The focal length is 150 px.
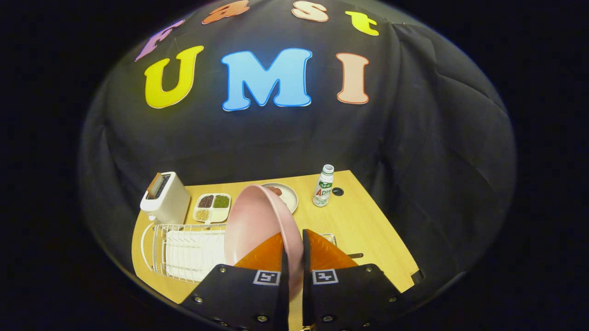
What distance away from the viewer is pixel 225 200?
0.552 metres

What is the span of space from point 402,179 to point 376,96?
523 millimetres

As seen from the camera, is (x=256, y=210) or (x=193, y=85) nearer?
(x=256, y=210)

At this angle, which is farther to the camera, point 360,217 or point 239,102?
point 360,217

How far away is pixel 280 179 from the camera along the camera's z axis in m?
0.732

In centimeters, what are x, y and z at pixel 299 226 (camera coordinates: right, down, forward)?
(0.1, 22.5, 50.0)

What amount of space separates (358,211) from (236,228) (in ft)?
1.609

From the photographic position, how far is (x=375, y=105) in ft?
2.010

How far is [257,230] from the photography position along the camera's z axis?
8.46 inches

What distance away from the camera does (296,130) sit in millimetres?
617

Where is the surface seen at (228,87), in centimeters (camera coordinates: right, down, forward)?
(-26.4, -36.1, 43.1)

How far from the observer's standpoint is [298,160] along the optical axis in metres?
0.714

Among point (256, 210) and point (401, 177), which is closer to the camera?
point (256, 210)

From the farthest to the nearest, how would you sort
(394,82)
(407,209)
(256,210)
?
(407,209)
(394,82)
(256,210)

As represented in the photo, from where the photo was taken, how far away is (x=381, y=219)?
515 millimetres

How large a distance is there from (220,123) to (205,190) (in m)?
0.356

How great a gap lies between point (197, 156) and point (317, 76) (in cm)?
63.8

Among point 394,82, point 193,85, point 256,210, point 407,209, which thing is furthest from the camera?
point 407,209

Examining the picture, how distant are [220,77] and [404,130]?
35.14 inches

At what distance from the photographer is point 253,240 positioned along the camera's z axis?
21.1 cm

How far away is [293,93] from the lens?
0.510m

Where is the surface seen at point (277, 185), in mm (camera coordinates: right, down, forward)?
(-92, 72, 645)

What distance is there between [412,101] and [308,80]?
534 mm
